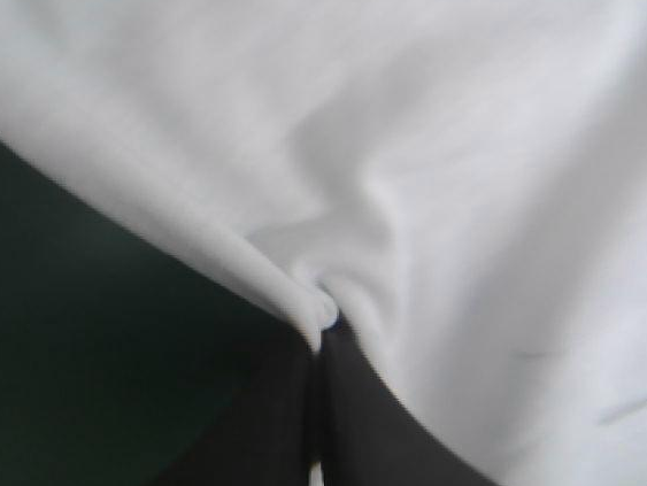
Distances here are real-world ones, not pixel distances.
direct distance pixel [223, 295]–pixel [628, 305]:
4 in
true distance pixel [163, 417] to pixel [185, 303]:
1 in
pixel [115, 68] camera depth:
4 in
